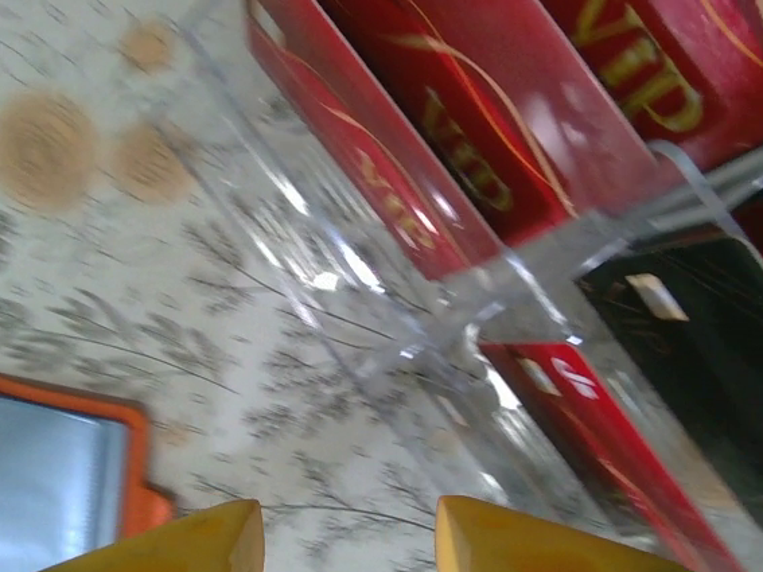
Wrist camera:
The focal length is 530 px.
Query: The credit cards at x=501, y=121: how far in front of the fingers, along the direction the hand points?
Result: The remaining forward travel before the fingers are even with the credit cards at x=501, y=121 is 4 cm.
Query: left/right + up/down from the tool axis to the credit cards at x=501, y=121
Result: Before approaching the credit cards at x=501, y=121, the arm must first move 3 cm right and 6 cm up.
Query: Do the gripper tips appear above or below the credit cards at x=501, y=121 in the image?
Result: In the image, the gripper tips are below the credit cards at x=501, y=121.
